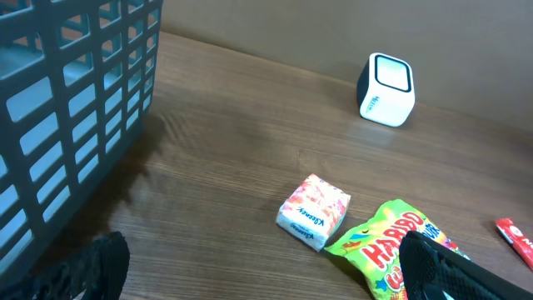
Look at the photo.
1. Which of the Haribo bag at x=367, y=245 and the basket at x=78, y=44 sits nearer to my fingertips? Tell me briefly.
Should be the basket.
